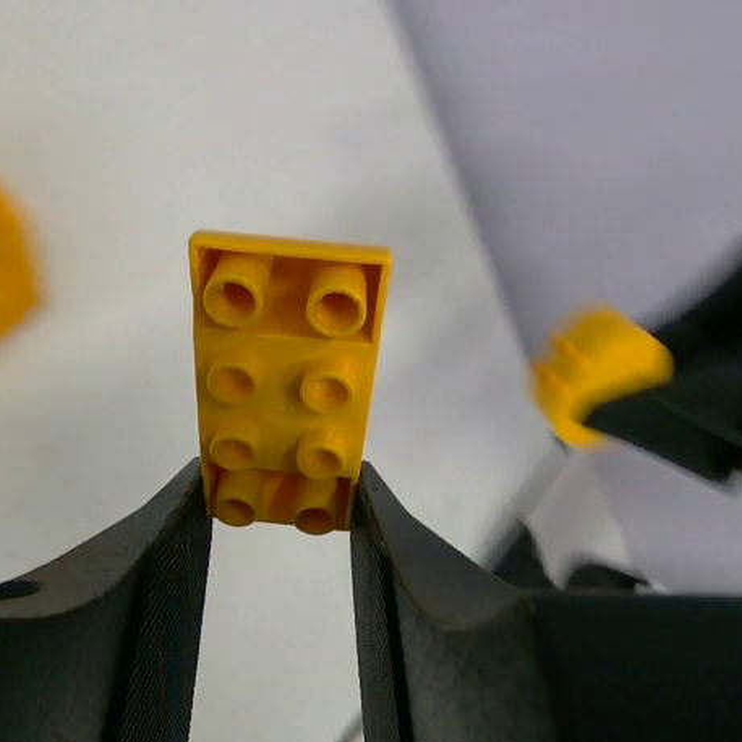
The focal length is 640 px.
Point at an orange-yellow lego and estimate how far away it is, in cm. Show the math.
Pixel: (603, 357)
Opposite edges: (545, 415), (642, 329)
Size in pixels = √((642 − 545)² + (415 − 329)²) = 130 px
Actual size ≈ 5.7 cm
Depth = focal length × actual size / size in pixels = 640 × 5.7 / 130 = 28.1 cm
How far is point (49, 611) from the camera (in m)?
0.061
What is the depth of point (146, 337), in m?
0.434
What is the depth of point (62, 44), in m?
0.419
